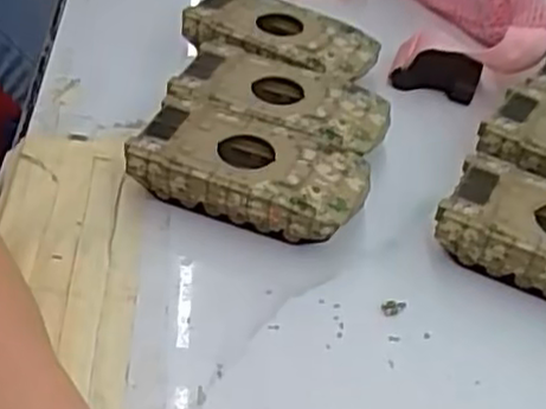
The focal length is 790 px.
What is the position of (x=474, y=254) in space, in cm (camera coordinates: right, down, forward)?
(8.0, 2.1, 32.4)

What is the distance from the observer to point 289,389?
27.6 cm

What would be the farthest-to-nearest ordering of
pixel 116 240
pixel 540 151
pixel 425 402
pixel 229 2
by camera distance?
1. pixel 229 2
2. pixel 540 151
3. pixel 116 240
4. pixel 425 402

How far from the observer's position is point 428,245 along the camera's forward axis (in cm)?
33.7

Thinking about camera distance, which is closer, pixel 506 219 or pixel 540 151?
pixel 506 219

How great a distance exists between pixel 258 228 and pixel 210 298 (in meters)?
0.041

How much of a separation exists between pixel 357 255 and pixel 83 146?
0.138m

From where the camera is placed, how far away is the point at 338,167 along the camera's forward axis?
0.340 meters

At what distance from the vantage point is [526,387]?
0.290 metres

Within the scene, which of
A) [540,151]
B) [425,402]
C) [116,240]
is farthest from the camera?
[540,151]

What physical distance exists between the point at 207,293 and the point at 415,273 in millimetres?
85

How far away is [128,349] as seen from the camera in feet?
0.924

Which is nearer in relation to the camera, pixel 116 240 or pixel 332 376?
pixel 332 376

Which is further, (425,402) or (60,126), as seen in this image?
(60,126)

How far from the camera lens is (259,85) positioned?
38.2 cm

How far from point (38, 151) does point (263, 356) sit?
0.153 meters

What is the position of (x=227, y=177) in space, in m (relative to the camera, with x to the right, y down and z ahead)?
(-0.019, -0.011, 0.323)

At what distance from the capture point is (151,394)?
265 mm

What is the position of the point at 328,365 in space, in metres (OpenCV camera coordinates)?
(0.020, 0.059, 0.286)

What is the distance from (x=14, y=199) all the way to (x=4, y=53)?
642mm

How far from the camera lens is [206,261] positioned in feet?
1.062

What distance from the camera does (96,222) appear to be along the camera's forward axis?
32.4 cm

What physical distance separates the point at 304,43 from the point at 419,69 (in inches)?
2.50
